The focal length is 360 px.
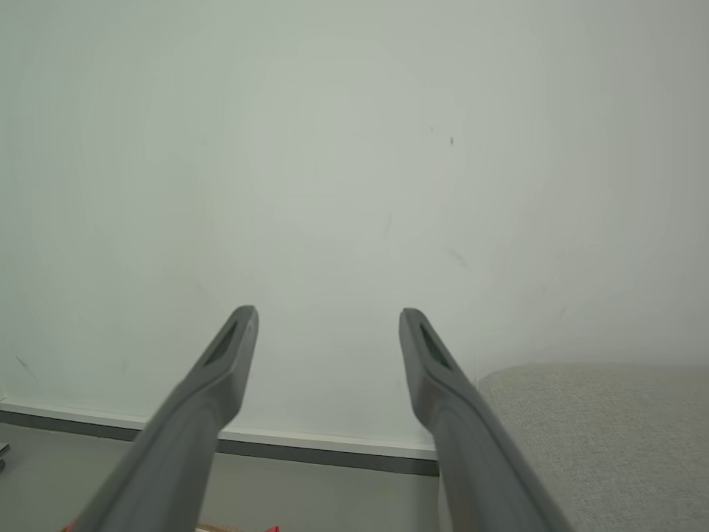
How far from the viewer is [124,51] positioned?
1.676 feet

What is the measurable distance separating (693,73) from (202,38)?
617 millimetres

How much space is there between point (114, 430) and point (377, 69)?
0.876m

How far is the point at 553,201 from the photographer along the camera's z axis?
506 mm

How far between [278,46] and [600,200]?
475mm

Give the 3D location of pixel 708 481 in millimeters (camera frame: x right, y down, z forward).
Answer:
(265, 160, 255)

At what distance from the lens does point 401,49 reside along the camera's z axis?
0.474 metres

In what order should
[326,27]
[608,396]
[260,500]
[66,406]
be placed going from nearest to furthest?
[608,396]
[326,27]
[260,500]
[66,406]

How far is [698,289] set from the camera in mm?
516

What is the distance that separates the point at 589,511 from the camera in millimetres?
256

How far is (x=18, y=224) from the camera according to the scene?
2.019 ft

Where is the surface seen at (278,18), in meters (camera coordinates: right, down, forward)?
(-0.101, -0.321, 0.479)

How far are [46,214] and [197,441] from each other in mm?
756

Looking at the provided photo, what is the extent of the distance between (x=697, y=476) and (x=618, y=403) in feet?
0.301

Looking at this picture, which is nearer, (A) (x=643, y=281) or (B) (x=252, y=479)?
(A) (x=643, y=281)

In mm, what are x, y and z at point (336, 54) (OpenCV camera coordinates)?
(-26, -274, 484)

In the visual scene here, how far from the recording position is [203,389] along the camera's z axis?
0.243 feet

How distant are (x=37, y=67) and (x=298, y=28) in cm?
42.2

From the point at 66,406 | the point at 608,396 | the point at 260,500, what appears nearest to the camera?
the point at 608,396

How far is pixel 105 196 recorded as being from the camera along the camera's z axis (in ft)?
1.905

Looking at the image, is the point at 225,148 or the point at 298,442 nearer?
the point at 225,148

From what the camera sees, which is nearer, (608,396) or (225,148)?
(608,396)

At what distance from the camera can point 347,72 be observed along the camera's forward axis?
0.490 metres
